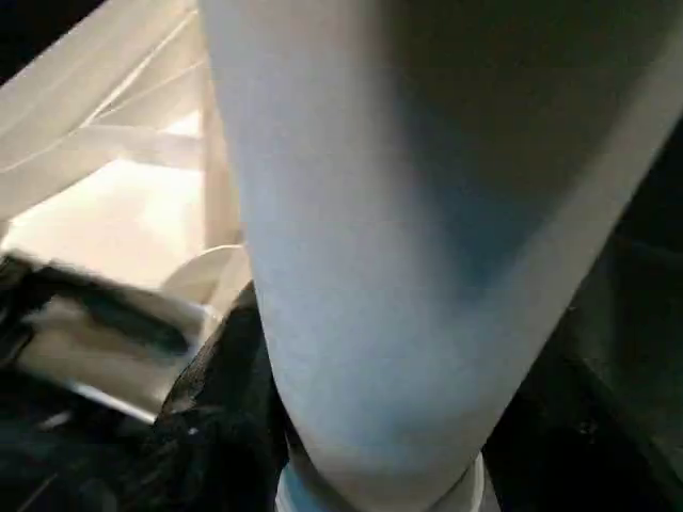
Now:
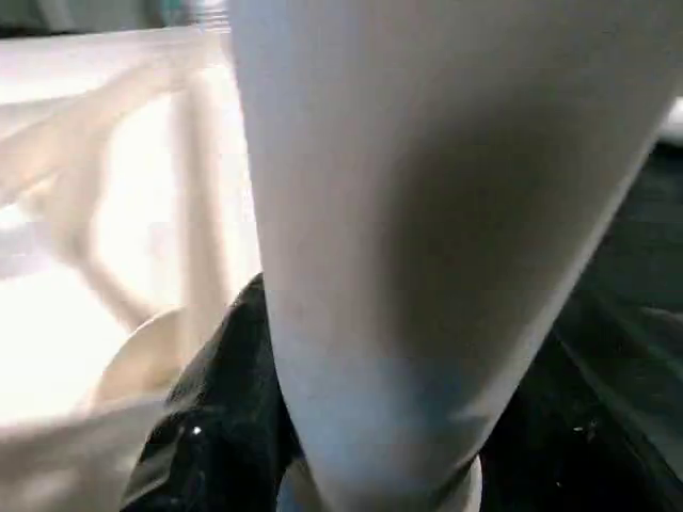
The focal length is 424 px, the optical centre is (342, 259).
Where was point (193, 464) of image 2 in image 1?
on the gripper
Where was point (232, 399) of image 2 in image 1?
on the gripper
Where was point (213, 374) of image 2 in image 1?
on the gripper
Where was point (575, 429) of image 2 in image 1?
on the gripper
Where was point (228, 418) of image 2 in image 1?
on the gripper
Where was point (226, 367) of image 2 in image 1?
on the gripper
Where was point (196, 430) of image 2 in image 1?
on the gripper
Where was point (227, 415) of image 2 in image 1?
on the gripper
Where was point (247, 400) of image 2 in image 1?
on the gripper
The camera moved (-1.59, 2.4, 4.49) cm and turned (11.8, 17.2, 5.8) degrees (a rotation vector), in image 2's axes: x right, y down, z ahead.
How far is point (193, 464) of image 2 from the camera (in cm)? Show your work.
In image 1: it moves with the camera, so can't triangulate
Depth by eye ≈ 5.3 cm
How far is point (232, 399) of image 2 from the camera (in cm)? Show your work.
In image 1: it moves with the camera, so can't triangulate
Depth by eye ≈ 6.1 cm
